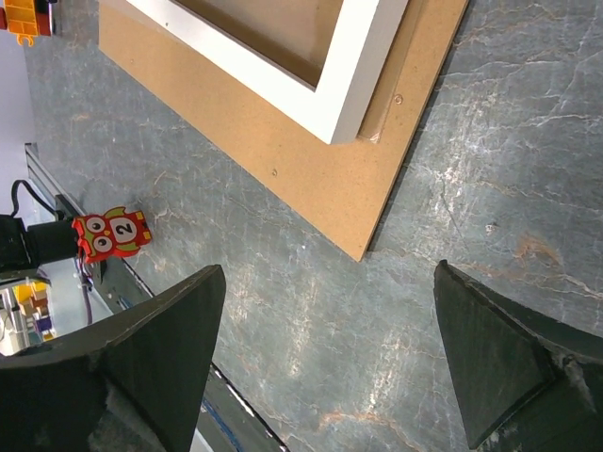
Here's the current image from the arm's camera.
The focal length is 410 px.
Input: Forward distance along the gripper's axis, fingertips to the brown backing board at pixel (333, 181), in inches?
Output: 3.8
